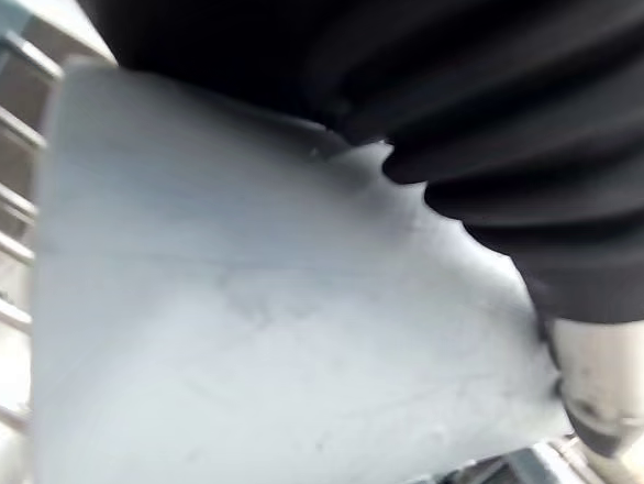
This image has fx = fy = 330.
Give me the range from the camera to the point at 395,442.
around 7.9 centimeters

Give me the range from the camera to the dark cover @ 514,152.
around 6.0 centimeters

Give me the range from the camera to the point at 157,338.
around 5.5 centimeters

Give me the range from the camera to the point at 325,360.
around 6.9 centimeters

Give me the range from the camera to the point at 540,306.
around 9.2 centimeters

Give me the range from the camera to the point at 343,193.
around 7.8 centimeters

